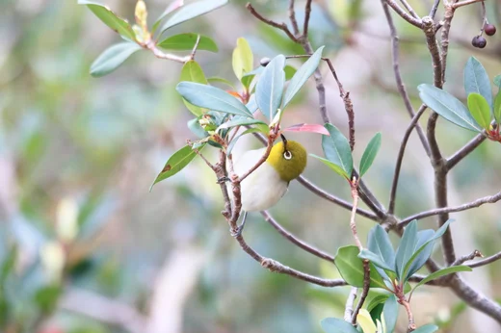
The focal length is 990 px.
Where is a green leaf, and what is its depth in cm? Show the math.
Position in the image: (212, 98)
Endpoints: (176, 86), (251, 114)
Span in the image = √((251 - 176)² + (114 - 86)²) = 80 px
Actual span ≈ 4.8 cm
Distance from the camera = focal length × actual span / span in the image = 990 × 4.8 / 80 = 59.4 cm
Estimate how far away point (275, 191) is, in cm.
63.9
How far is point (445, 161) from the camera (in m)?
0.679
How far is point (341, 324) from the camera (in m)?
0.603
